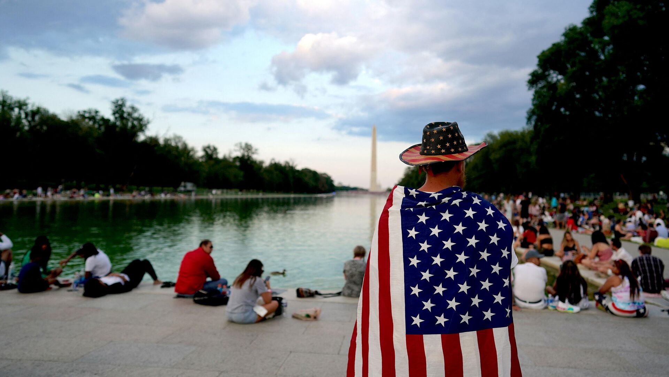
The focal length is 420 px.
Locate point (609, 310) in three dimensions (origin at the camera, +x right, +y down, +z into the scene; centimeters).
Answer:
(444, 196, 685)

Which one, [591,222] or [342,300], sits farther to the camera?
[591,222]

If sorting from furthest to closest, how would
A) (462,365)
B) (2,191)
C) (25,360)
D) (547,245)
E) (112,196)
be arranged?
(112,196), (2,191), (547,245), (25,360), (462,365)

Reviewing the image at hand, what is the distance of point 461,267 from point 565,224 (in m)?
24.4

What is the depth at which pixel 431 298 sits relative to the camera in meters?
2.39

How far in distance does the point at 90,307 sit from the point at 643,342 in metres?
8.09

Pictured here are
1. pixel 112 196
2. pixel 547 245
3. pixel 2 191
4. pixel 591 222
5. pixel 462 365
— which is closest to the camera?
pixel 462 365

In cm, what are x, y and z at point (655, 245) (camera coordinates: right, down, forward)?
(1171, 206, 1545)

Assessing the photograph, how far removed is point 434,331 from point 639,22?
29625 mm

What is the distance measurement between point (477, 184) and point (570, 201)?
4546 centimetres

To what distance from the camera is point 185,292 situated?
7645mm

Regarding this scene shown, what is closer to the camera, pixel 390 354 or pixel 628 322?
pixel 390 354

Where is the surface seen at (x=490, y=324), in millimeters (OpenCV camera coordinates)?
(884, 773, 2408)

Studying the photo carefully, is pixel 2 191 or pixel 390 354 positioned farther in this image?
pixel 2 191

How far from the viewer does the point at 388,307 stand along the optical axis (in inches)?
96.8

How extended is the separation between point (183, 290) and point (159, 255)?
8.31m

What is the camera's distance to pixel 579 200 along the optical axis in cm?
4169

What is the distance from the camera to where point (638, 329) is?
6023mm

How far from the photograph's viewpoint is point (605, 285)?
7199 mm

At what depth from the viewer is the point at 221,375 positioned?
4.29 metres

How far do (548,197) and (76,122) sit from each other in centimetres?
6886

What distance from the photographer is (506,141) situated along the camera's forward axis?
212 feet

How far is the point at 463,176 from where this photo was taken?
8.33ft
